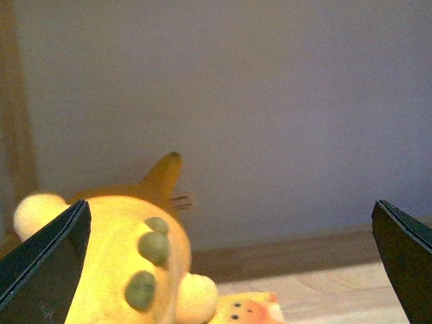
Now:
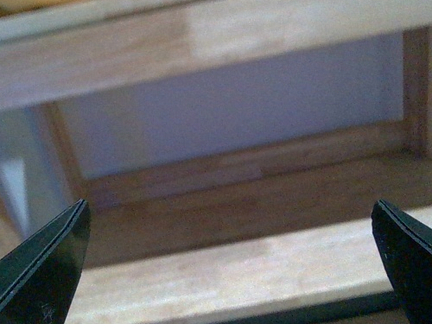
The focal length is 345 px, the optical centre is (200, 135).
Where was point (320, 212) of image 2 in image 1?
out of view
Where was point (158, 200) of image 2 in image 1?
out of view
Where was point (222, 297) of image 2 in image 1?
out of view
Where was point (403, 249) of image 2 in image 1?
on the gripper
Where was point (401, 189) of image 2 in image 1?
out of view
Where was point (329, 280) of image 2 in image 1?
out of view
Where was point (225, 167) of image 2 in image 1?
out of view
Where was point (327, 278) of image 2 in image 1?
out of view
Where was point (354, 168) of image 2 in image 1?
out of view
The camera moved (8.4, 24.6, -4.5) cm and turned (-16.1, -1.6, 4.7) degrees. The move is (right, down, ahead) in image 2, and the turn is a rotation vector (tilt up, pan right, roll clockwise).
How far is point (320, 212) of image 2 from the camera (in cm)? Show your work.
In image 1: out of view, so can't triangulate
Depth ≈ 48.5 cm
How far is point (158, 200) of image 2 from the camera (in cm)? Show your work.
In image 1: out of view, so can't triangulate
Depth ≈ 60.5 cm
